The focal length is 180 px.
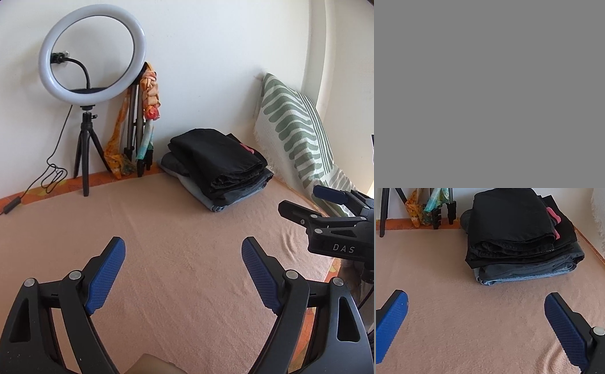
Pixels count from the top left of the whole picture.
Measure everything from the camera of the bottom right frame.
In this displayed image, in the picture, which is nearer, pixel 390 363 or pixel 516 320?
pixel 390 363

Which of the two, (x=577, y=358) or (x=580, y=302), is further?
(x=580, y=302)

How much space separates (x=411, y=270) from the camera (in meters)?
0.36

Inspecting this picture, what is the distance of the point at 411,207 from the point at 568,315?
479 millimetres

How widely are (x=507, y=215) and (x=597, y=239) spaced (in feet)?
1.43

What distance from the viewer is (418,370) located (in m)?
0.23

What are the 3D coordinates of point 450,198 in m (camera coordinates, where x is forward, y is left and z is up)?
(0.448, 0.111, 0.229)

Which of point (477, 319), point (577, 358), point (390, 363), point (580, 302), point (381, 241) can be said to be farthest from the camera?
point (381, 241)

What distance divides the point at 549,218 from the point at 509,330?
22.2 centimetres

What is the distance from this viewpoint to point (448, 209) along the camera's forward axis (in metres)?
0.48

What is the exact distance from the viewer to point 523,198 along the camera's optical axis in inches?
15.64

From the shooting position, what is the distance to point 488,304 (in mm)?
331

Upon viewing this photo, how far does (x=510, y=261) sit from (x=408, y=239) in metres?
0.29

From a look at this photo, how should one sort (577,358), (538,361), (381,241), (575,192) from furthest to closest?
(575,192)
(381,241)
(538,361)
(577,358)

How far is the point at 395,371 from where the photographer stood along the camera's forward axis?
0.22 metres

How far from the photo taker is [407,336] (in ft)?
0.85

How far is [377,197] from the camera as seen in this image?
0.44 meters

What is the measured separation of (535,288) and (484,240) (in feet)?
0.51

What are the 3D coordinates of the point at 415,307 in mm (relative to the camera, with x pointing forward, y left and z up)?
(301, 133, -53)

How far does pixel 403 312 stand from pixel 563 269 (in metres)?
0.36

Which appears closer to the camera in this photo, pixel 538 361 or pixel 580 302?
pixel 538 361

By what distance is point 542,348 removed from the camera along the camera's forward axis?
275 mm

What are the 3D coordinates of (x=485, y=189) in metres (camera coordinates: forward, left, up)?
(0.495, 0.011, 0.277)
